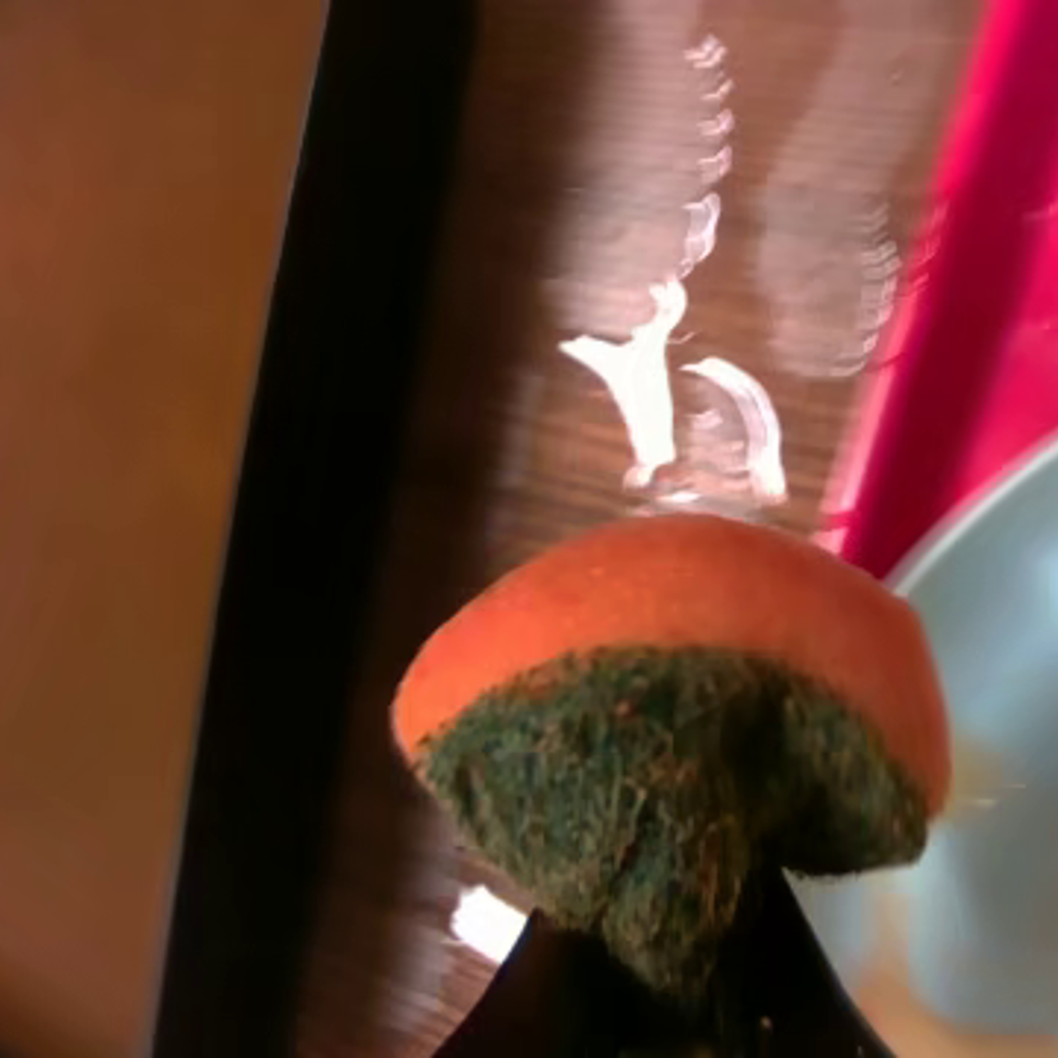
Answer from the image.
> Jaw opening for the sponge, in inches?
1.6
